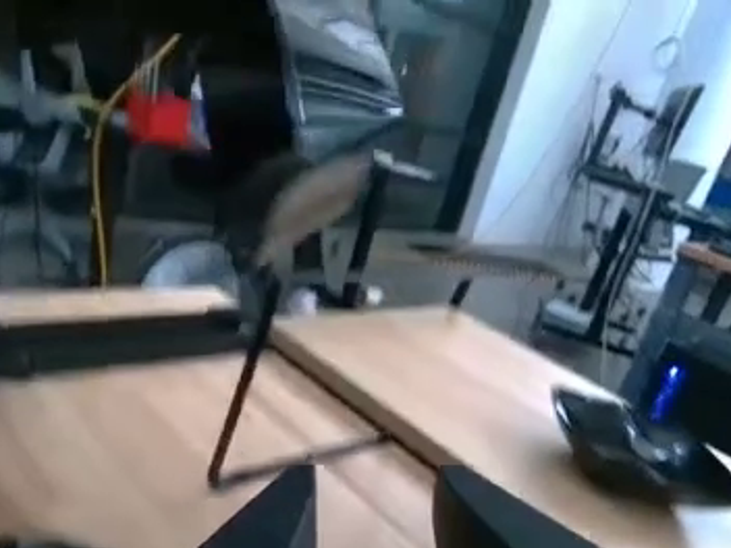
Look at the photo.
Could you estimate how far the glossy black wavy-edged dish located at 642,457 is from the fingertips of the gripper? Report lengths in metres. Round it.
0.27 m.
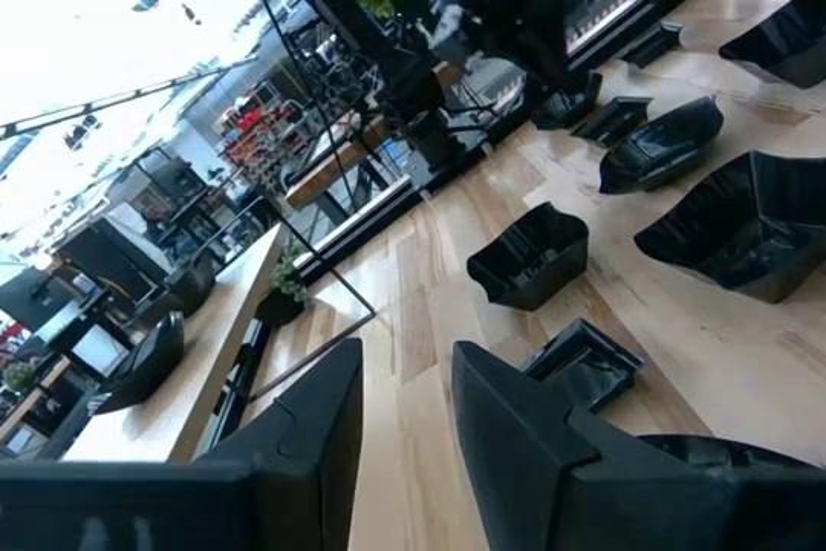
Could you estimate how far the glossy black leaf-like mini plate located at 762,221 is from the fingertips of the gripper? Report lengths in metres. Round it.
0.31 m.
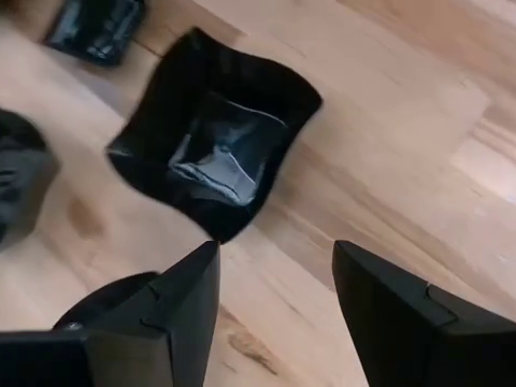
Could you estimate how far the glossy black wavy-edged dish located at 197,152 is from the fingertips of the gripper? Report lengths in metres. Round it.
0.11 m.
